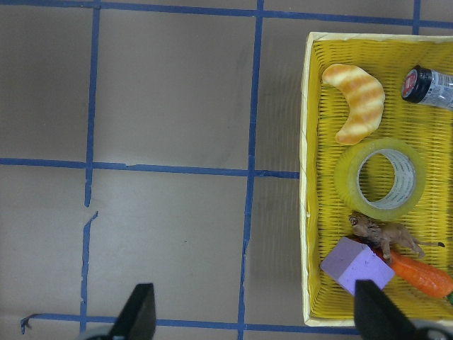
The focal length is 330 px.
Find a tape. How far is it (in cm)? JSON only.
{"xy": [405, 194], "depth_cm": 45.0}
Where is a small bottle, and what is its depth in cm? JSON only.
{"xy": [427, 86], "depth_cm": 43.5}
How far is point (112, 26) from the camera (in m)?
0.483
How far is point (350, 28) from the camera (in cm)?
48.2
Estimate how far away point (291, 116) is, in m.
0.489
